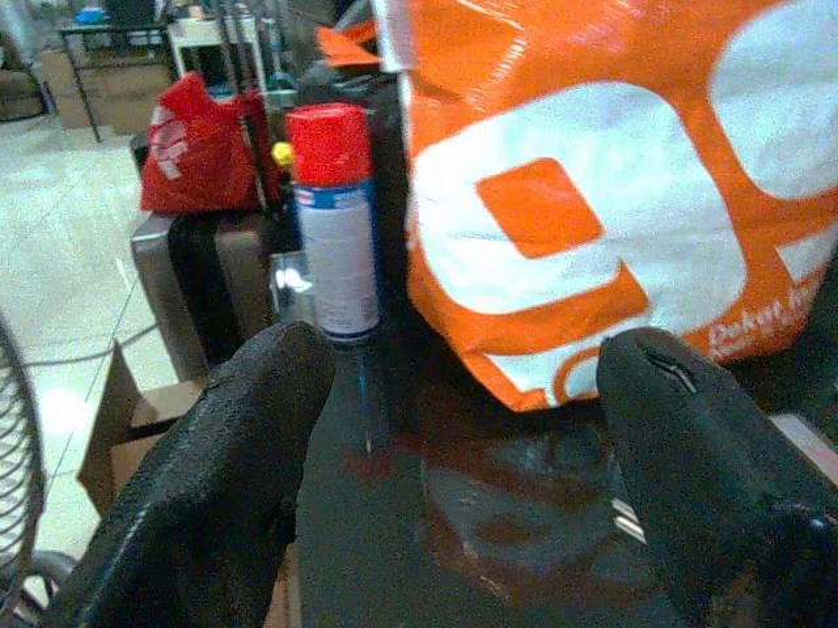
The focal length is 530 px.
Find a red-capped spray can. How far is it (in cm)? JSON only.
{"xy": [330, 140], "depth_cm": 35.4}
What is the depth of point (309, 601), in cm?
27.7
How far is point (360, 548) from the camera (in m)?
0.299
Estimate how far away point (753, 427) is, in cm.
6.7
